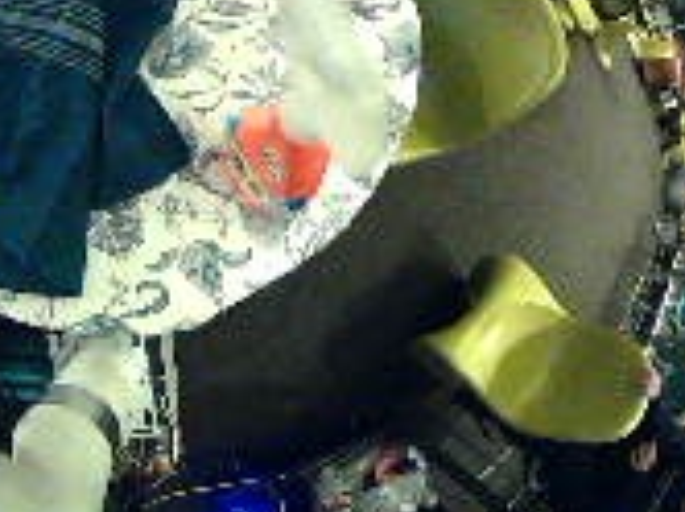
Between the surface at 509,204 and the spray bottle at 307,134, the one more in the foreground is the spray bottle at 307,134.
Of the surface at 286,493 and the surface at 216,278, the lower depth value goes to the surface at 216,278.
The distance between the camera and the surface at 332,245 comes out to 4.3 feet.
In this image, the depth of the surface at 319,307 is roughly 4.3 feet.
